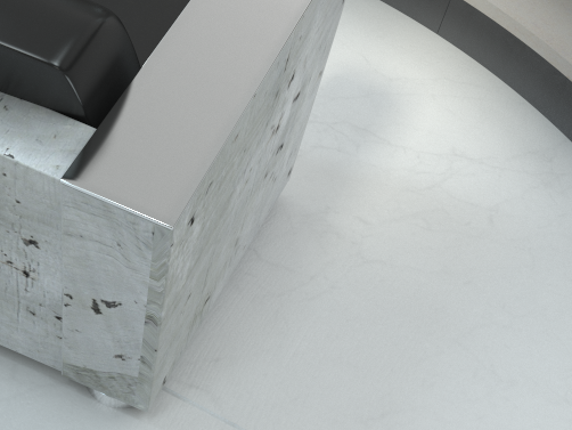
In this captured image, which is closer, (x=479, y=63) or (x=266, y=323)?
(x=266, y=323)

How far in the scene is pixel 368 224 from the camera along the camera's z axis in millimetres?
2122

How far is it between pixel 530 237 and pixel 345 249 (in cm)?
45

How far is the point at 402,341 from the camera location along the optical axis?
6.27 feet

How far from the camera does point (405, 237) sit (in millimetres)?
2118

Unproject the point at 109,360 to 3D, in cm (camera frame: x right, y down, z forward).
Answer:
(-26, 22, 156)

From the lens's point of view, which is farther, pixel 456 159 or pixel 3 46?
pixel 456 159

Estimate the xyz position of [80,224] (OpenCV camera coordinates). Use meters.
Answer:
(-0.26, 0.01, 1.31)

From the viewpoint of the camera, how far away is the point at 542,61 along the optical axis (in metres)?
2.53

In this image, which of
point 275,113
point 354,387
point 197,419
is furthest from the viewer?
point 354,387

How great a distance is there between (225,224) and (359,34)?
3.97 ft

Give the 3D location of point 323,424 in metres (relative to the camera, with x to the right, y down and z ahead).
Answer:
(0.06, 0.35, 1.74)

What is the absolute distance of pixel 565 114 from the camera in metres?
2.52

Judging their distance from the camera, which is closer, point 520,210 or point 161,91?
point 161,91

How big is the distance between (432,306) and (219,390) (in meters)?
0.48

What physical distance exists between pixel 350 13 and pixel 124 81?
4.70 feet

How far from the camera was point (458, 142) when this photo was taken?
2405 millimetres

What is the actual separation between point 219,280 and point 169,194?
0.53 metres

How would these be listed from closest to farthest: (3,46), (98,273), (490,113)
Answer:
(3,46) → (98,273) → (490,113)

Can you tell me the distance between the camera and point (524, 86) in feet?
8.53

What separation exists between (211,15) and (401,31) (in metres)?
1.37

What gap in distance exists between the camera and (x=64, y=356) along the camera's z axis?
1.60 m

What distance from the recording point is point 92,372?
63.1 inches
